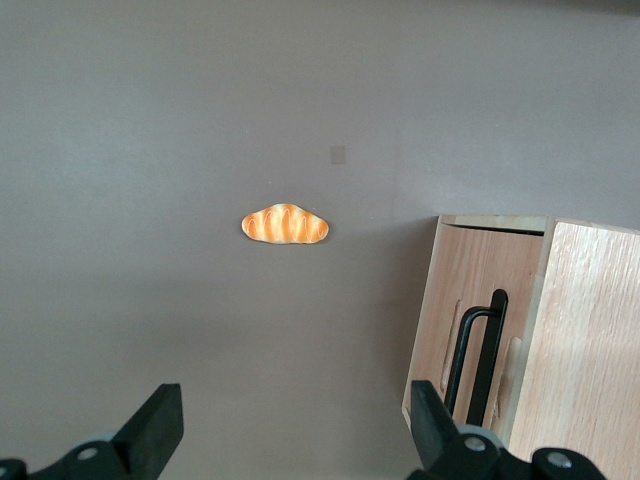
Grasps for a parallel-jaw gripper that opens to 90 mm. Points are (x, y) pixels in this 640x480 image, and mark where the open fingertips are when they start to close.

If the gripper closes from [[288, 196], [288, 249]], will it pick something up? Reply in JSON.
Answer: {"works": true}

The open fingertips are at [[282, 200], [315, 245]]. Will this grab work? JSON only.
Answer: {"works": true}

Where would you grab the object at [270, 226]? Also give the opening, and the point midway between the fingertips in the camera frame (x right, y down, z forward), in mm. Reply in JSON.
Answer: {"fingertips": [[285, 199], [286, 247]], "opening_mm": 78, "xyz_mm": [-60, -37, 629]}

